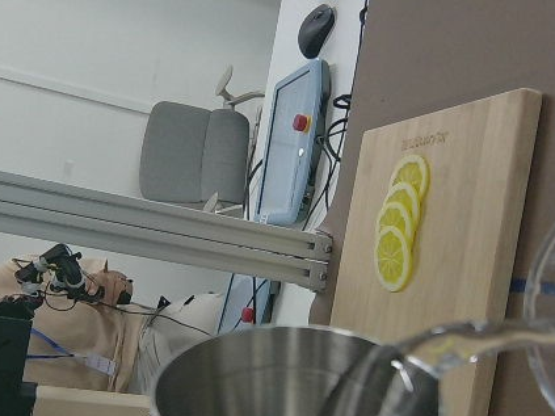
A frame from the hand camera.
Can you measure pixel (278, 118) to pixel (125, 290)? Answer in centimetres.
58.1 cm.
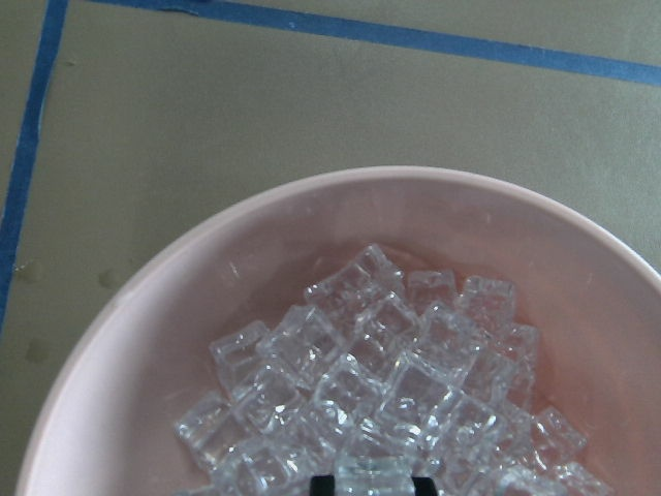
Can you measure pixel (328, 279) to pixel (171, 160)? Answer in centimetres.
10.2 cm.
